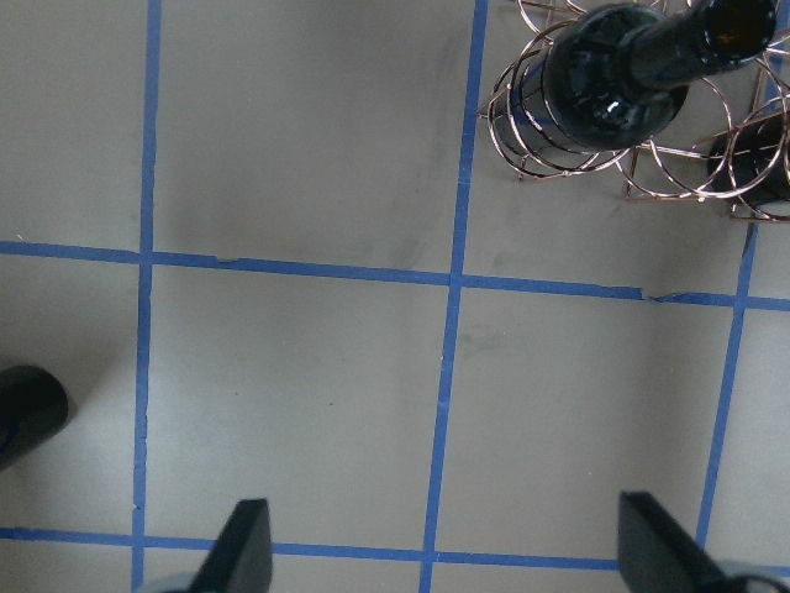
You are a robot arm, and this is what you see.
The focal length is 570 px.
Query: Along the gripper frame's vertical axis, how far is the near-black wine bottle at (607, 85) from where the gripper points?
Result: The TCP, moving up or down in gripper coordinates to center on the near-black wine bottle at (607, 85), needs to go 14 centimeters up.
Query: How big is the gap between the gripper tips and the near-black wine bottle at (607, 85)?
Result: The fingertips are 20 centimeters from the near-black wine bottle at (607, 85).
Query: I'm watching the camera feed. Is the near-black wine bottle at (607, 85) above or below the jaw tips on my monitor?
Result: In the picture, the near-black wine bottle at (607, 85) is above the jaw tips.
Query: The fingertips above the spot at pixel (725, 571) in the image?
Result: Yes.
